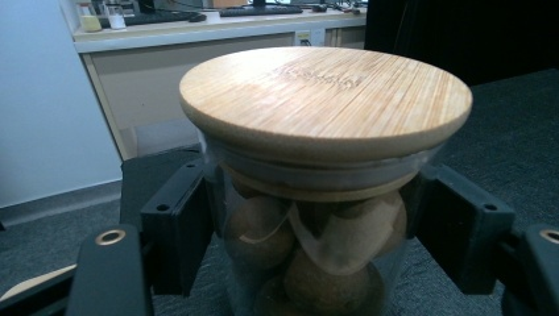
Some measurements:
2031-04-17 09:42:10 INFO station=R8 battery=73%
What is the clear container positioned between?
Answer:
Two black gripper fingers
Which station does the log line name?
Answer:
R8
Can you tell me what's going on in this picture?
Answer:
A black gripper is closed around a clear jar with a wooden lid and round brown objects inside, with a desk in the background.
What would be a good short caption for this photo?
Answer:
Gripper holding a lidded jar
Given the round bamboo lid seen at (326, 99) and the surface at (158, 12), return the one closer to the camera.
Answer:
round bamboo lid seen at (326, 99)
